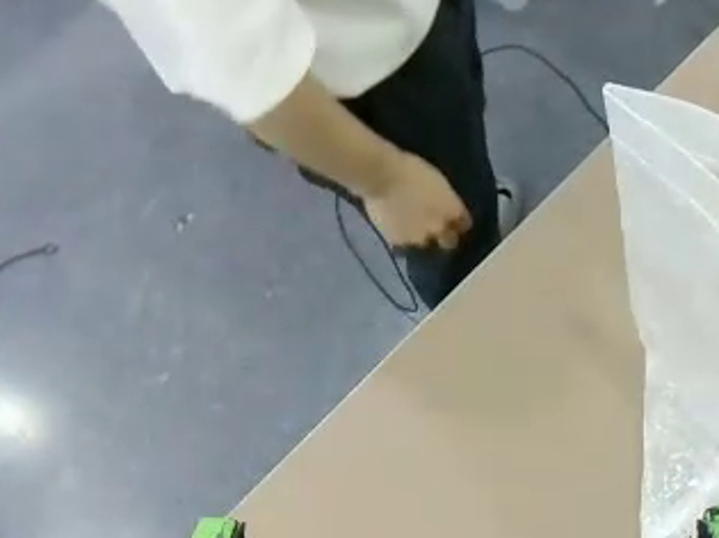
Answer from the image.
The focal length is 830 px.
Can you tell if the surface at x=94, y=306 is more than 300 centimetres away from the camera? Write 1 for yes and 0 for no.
0
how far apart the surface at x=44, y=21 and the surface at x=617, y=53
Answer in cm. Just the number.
172.4
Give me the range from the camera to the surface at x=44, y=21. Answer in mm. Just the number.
2377
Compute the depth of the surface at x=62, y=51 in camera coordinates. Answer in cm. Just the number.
226.7
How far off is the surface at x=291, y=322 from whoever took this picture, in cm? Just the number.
160.0
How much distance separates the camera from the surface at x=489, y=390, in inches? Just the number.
19.1
